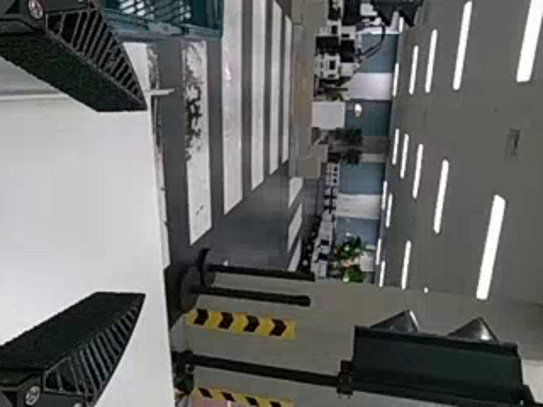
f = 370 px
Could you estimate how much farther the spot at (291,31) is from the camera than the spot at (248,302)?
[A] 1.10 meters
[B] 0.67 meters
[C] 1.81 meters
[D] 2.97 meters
D
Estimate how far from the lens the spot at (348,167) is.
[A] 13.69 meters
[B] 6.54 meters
A
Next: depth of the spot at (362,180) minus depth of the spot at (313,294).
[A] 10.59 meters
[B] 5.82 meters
A
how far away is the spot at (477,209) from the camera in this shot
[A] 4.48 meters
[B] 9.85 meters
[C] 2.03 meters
A
